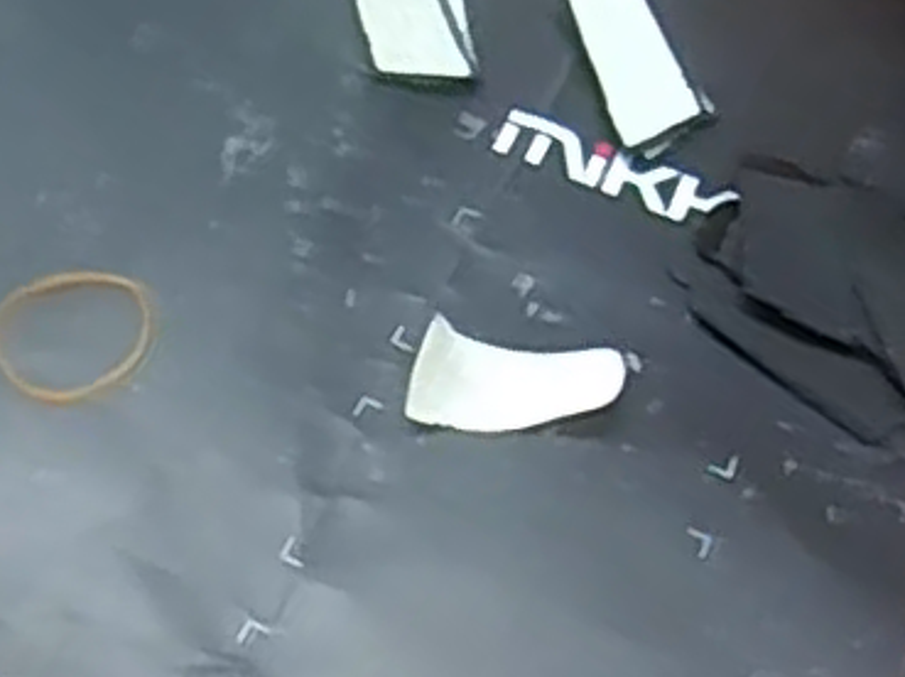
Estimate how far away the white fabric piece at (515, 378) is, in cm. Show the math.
Opposite edges: (413, 360), (615, 400)
Physical size ≈ 5.6 cm
Size in the image = √((615 − 413)² + (400 − 360)²) = 206 px
Focal length ≈ 1400 px
Depth = focal length × physical size / size in the image = 1400 × 5.6 / 206 = 38.1 cm
